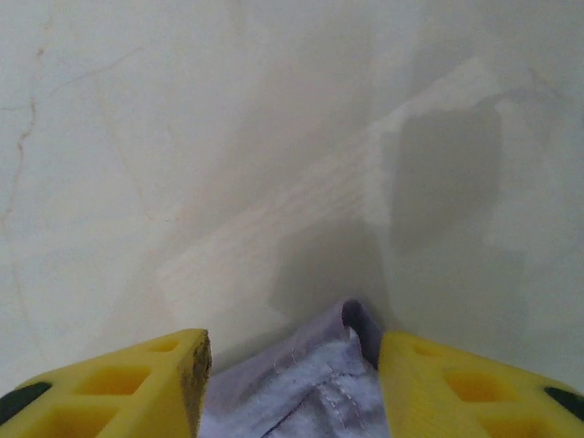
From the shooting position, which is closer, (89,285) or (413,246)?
(413,246)

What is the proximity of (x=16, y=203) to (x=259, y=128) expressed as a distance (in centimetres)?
11.5

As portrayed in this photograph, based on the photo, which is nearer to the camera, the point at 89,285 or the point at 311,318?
the point at 311,318

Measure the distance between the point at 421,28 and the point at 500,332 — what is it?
0.258 ft

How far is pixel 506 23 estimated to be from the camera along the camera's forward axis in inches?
3.16

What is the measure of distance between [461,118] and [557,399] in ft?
0.20

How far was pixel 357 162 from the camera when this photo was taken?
0.10 meters

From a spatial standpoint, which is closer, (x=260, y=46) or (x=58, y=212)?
(x=260, y=46)

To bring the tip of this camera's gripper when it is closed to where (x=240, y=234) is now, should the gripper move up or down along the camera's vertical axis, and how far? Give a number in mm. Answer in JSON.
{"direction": "up", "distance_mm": 29}

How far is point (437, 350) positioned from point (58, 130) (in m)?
0.14

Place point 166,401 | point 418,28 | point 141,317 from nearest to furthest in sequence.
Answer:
point 166,401 < point 418,28 < point 141,317

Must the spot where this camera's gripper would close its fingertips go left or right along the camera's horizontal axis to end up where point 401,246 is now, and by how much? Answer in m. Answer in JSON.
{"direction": "right", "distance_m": 0.029}

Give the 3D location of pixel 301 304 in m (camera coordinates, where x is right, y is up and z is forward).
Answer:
(0.003, -0.026, 0.110)

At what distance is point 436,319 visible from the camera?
96 millimetres

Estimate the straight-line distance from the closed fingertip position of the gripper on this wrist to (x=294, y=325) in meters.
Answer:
0.02

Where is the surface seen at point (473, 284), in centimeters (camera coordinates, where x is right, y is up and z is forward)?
(4.7, -1.7, 9.1)

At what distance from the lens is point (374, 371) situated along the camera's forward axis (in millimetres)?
100

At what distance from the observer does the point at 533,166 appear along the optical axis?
0.08 m

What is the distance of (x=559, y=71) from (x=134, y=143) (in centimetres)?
12.1

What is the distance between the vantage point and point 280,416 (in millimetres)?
110

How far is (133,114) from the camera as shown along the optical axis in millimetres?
120

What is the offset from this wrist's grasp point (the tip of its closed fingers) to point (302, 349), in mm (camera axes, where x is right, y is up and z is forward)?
(2, -4, 8)

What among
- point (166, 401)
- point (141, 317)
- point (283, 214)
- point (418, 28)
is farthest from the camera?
point (141, 317)

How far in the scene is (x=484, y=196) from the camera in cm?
8.7

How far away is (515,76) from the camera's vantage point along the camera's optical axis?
0.08 metres

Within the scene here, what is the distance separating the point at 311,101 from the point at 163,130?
5.1 centimetres

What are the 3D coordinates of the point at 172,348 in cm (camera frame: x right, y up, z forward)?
(-2.7, -2.9, 8.1)
